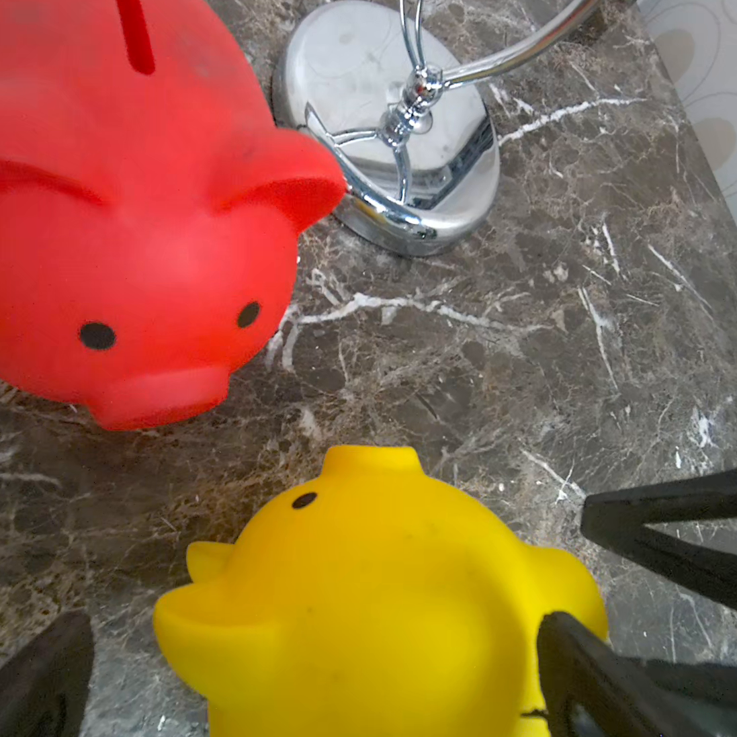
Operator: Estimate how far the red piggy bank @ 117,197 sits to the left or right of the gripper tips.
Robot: Roughly 3.8 cm left.
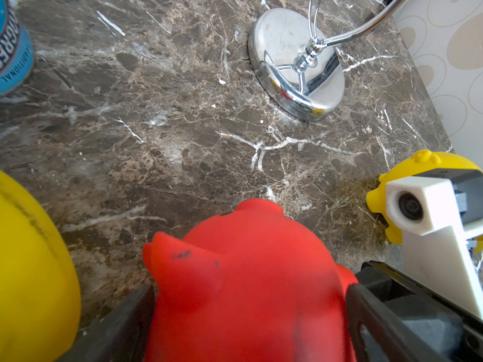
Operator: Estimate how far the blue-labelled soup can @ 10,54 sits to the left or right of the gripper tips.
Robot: Roughly 14.3 cm left.
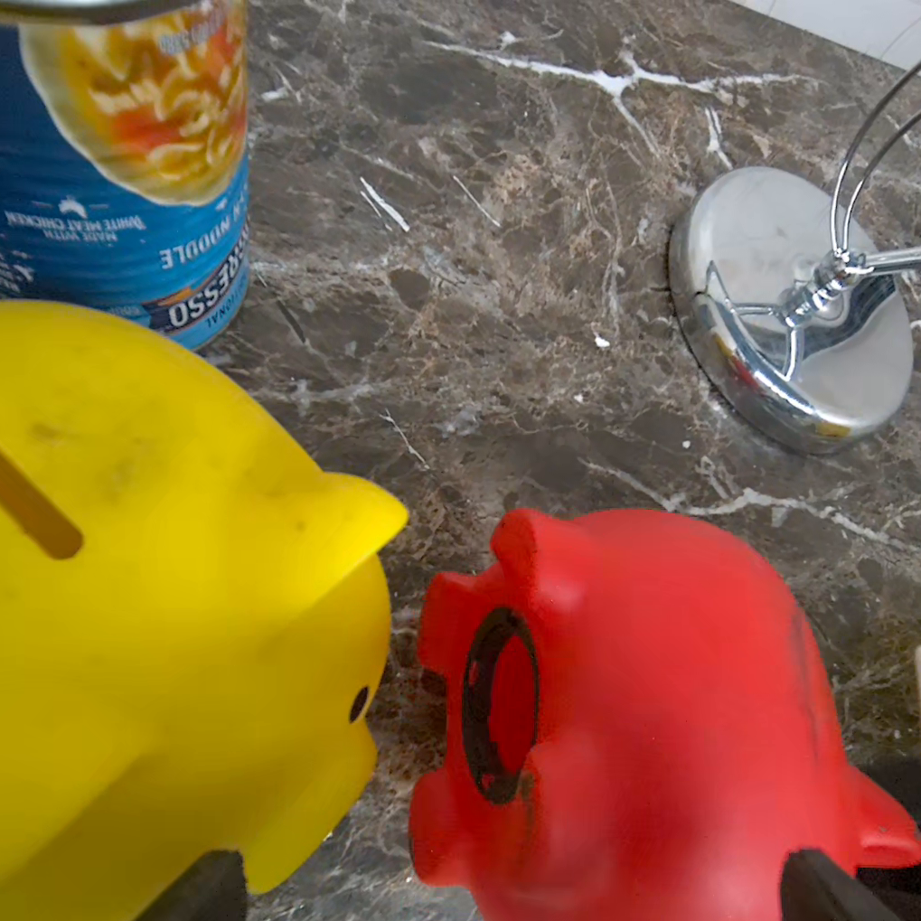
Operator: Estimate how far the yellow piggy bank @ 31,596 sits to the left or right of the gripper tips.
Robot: Roughly 6.7 cm left.
